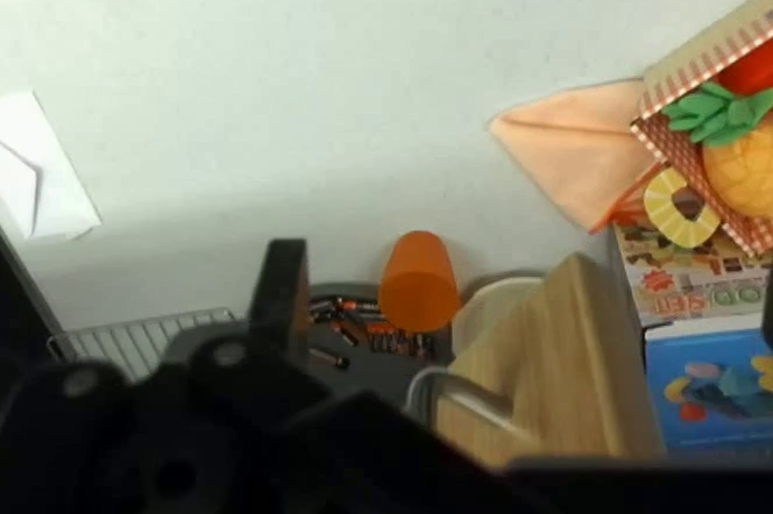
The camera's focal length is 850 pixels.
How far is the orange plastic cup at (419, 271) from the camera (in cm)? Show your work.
True span ≈ 9.9 cm
Endpoints: (419, 231), (419, 332)
Span in the image = 332 − 231 = 101 px
Distance = focal length × true span / span in the image = 850 × 9.9 / 101 = 83.3 cm
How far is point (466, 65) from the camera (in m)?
0.775
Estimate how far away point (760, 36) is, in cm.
64.2
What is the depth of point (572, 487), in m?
0.092
